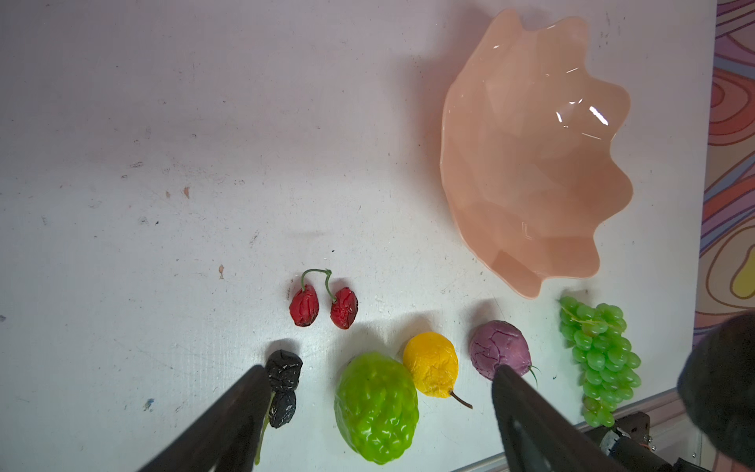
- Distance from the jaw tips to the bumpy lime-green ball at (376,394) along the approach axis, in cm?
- Around 7.3 centimeters forward.
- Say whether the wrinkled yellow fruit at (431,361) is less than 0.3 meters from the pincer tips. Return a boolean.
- true
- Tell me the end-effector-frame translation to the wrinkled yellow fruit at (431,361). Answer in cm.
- Shift 5.1 centimeters right, 12.2 centimeters down and 10.7 centimeters forward.
